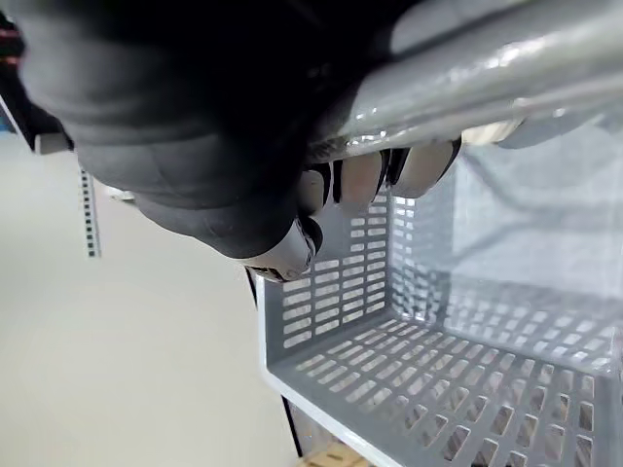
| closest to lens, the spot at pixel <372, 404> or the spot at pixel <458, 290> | spot at pixel <372, 404> |
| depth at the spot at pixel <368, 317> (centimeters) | 33.3 |
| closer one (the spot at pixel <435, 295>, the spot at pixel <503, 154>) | spot at pixel <503, 154> |
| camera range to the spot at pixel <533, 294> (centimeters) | 25.2 |
